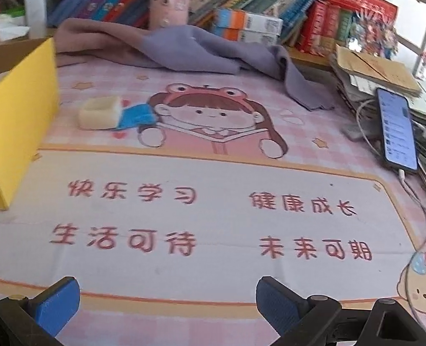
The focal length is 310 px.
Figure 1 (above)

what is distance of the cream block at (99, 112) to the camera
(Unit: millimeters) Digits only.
383
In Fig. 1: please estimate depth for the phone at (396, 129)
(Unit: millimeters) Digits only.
471
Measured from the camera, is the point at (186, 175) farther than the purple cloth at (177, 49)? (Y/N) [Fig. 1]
N.
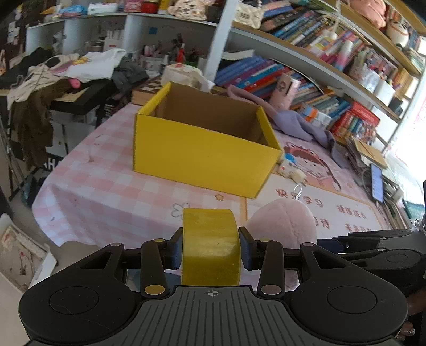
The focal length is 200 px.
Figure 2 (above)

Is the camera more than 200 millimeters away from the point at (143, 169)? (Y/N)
Y.
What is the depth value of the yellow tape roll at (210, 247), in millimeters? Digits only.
120
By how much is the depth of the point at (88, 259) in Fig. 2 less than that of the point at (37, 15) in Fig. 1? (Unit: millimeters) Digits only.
490
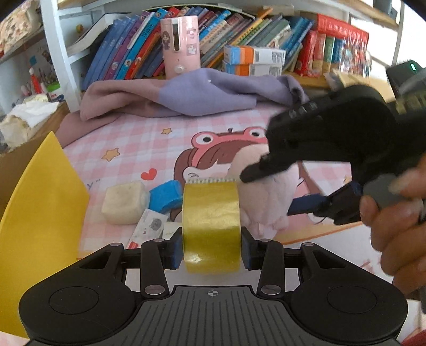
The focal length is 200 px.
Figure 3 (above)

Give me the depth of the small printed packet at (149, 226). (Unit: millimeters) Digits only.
201
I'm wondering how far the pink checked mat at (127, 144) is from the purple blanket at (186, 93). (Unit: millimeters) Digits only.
142
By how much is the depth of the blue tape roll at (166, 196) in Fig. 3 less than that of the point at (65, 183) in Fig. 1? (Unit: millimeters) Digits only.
80
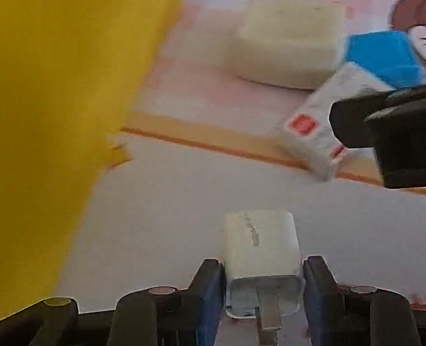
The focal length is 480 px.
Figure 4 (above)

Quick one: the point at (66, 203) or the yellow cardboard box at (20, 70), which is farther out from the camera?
point at (66, 203)
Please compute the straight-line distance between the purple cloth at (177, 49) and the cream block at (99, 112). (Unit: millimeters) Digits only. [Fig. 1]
247
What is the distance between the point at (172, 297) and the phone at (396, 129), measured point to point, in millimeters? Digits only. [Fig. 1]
461
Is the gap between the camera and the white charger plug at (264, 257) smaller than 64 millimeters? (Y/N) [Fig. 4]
N.
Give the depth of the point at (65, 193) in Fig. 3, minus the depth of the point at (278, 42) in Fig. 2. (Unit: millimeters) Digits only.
-399
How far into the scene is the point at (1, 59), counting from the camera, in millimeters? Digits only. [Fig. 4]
119
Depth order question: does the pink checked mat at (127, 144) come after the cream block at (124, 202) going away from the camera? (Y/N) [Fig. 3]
Y.
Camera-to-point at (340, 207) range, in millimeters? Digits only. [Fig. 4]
205
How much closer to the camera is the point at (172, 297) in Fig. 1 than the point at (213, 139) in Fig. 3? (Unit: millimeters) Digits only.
93
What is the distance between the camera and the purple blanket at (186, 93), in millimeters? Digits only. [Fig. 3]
338
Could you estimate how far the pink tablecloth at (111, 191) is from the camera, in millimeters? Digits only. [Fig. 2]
300
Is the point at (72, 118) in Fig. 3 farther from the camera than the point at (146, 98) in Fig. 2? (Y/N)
N.
